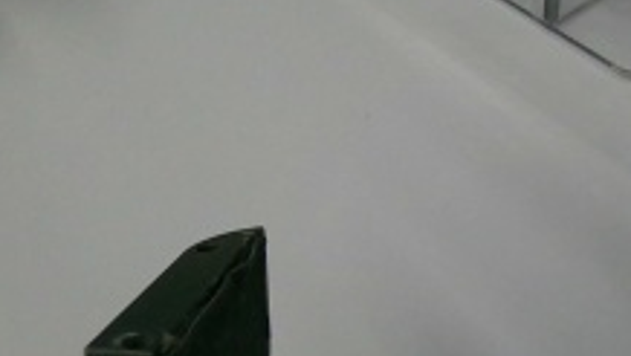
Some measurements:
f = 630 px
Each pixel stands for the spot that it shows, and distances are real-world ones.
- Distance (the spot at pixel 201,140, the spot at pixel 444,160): 99mm
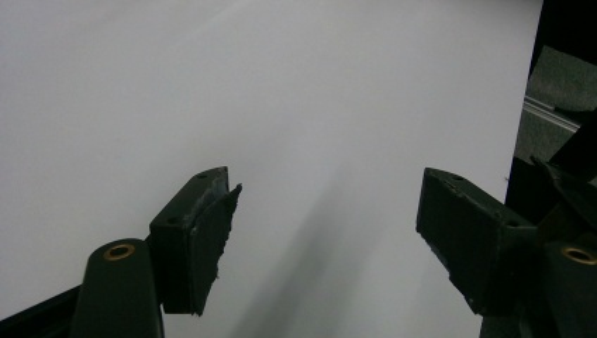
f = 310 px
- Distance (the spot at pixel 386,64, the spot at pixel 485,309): 227mm
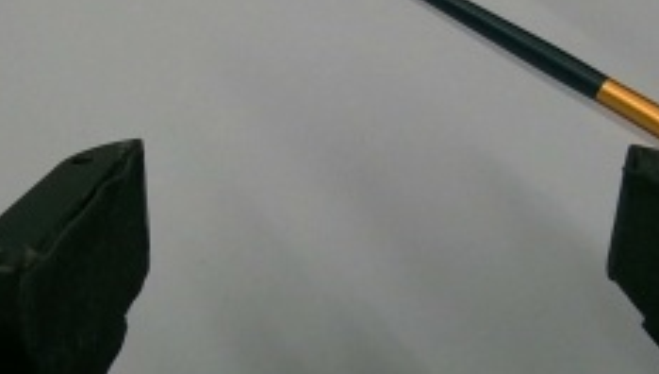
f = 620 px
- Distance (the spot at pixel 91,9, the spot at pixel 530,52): 153mm
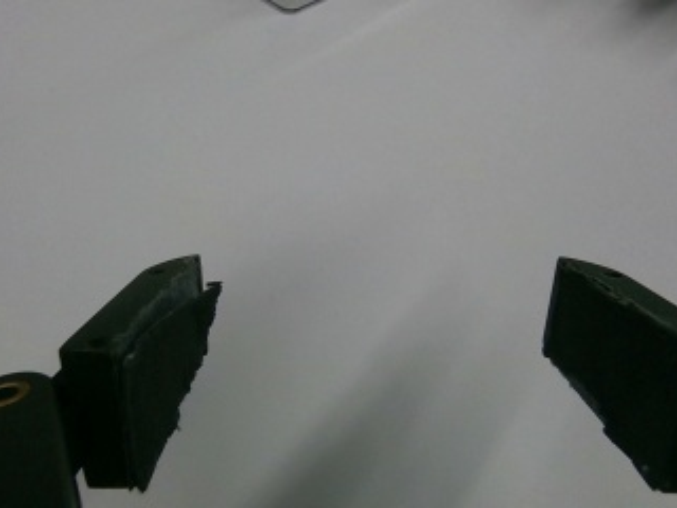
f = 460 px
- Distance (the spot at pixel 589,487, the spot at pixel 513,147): 160mm
